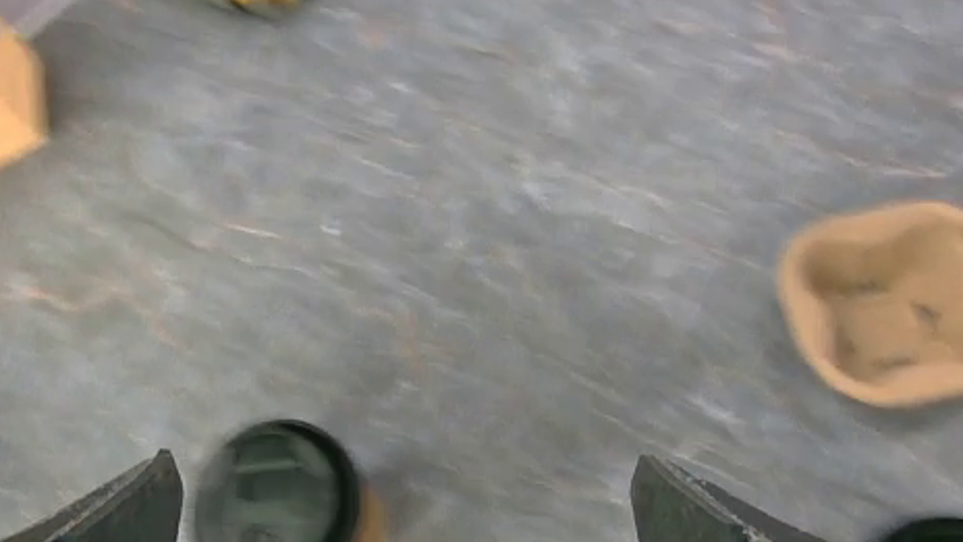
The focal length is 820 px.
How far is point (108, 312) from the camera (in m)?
0.583
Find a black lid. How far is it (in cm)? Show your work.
Location: (279, 491)
Edge pixels: (196, 509), (358, 509)
Apparent size = 358 - 196 = 162 px
Real size ≈ 7.8 cm
Distance from the camera = focal length · real size / apparent size = 820 · 7.8 / 162 = 39.5 cm
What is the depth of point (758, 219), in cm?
48.4
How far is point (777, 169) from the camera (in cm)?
49.1
